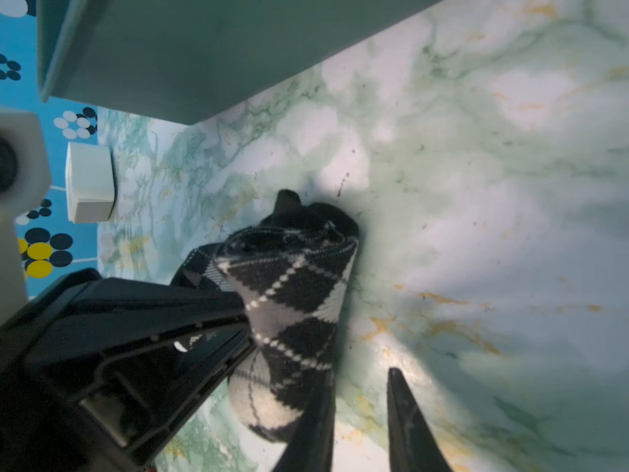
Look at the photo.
### Between point (500, 460) and point (55, 328), what's closest to the camera?
Point (500, 460), it seems.

### which is nearer, point (275, 434) or point (563, 29)
Point (563, 29) is closer to the camera.

### From this vantage point, how far off is point (444, 130)?
It's 9.2 centimeters away.

### What's the distance to point (399, 343) from the camera position?
10.8 centimeters, roughly.

### Depth of point (259, 196) from the viewer?
The depth is 17.9 centimeters.

### If you measured straight from point (399, 343) to point (259, 196) with a ruler, what would you get?
Around 11.9 centimeters, point to point.

